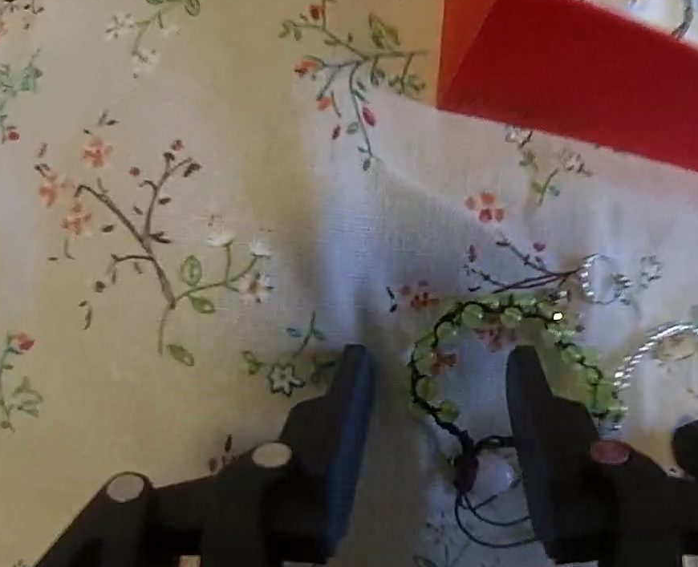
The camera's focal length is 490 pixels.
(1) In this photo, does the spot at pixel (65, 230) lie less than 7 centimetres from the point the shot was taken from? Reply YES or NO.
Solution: NO
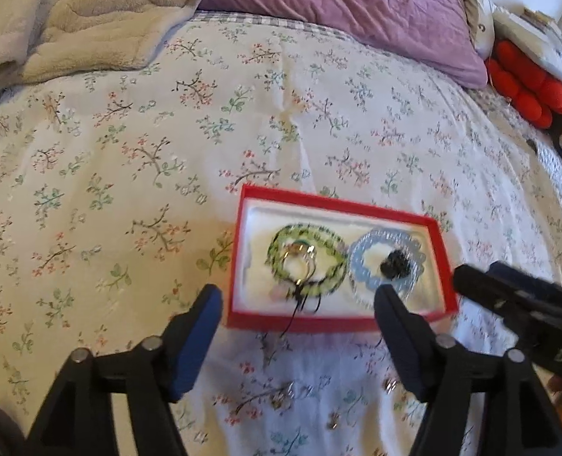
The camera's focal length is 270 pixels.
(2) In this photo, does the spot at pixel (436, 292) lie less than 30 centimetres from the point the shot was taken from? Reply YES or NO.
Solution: YES
